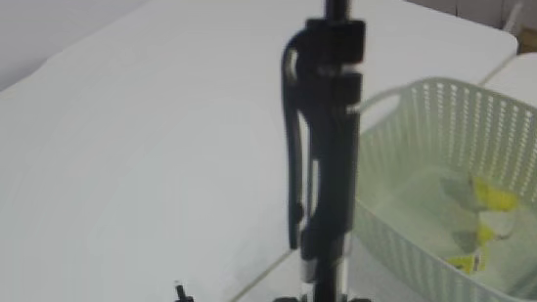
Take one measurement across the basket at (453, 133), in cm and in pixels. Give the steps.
Real span ≈ 16.9 cm
Opposite edges: (430, 300), (528, 106)
Apparent span = √((528 - 430)² + (300 - 106)²) = 217 px
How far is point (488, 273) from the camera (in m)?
0.386
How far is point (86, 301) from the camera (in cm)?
44.6
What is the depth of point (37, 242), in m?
0.508
